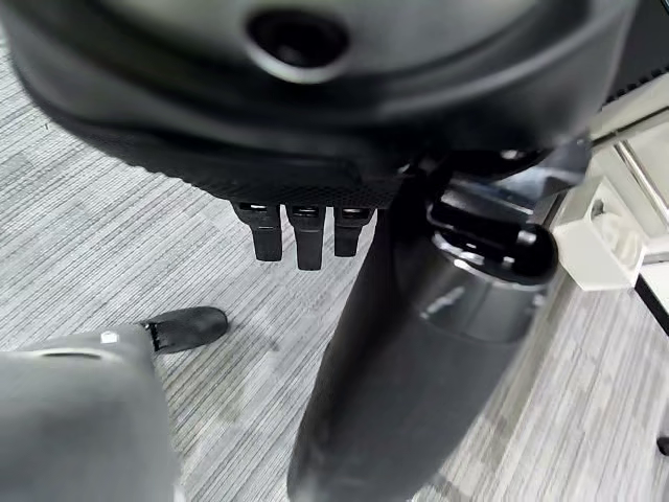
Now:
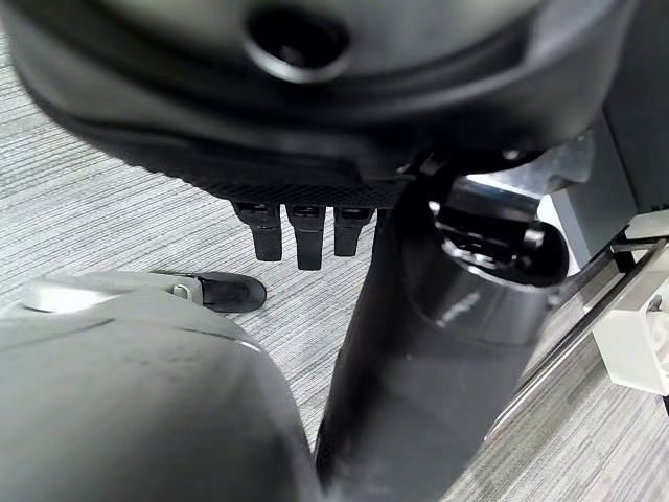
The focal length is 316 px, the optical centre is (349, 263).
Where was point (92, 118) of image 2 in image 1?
on the gripper
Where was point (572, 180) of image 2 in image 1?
on the gripper
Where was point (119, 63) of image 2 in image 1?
on the gripper
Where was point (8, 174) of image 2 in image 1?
out of view
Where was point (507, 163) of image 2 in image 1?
on the gripper
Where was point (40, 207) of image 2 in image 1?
out of view
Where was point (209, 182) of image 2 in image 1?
on the gripper
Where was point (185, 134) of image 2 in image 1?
on the gripper
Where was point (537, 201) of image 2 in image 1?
on the gripper
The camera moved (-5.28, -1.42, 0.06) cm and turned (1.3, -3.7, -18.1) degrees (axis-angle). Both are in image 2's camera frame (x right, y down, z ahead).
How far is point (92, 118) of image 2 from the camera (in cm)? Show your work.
Same point in image 1: it moves with the camera, so can't triangulate
Depth by eye ≈ 5.1 cm
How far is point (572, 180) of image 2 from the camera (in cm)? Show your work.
Same point in image 1: it moves with the camera, so can't triangulate
Depth by eye ≈ 6.2 cm
